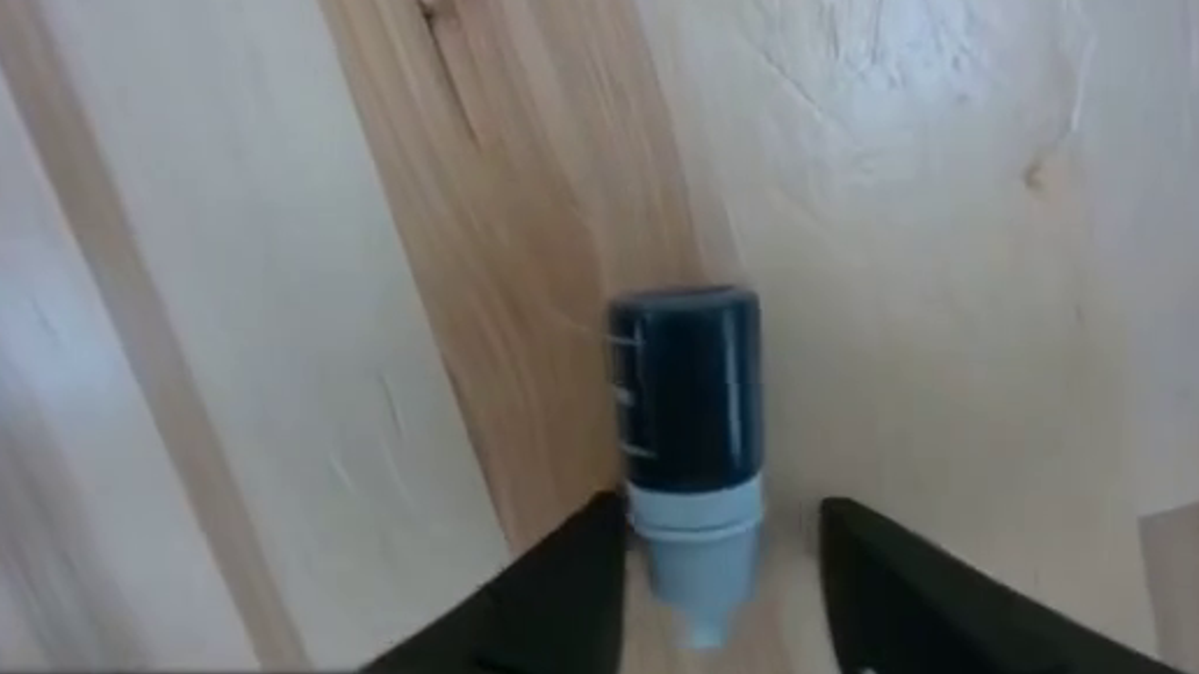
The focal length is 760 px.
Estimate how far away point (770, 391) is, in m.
0.10
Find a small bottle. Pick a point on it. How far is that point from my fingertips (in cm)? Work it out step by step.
Where the fingertips would meet: at (729, 526), depth ≈ 10.9 cm
Small bottle: at (686, 331), depth ≈ 9.1 cm
Ahead = object depth - fingertip depth = 9.1 - 10.9 = -1.8 cm
Right of the fingertips ≈ -0.7 cm
Down from the fingertips ≈ -2.6 cm
Total distance = √(ahead² + right² + down²) = √((-1.8)² + (-0.7)² + (-2.6)²) = 3.2 cm
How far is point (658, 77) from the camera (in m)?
0.10
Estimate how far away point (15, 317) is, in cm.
10.5
